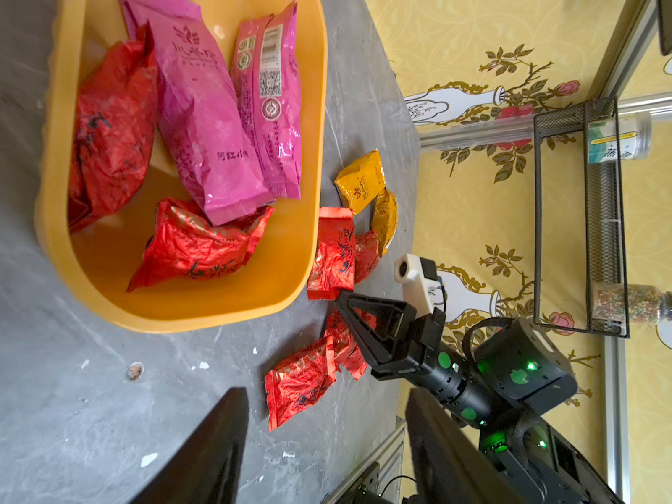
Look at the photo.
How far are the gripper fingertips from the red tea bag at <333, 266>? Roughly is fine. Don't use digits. Twenty-three centimetres
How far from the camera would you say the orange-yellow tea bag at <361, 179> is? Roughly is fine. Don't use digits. Thirty-nine centimetres
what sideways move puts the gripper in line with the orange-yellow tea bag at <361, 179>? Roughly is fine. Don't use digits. Five centimetres to the right
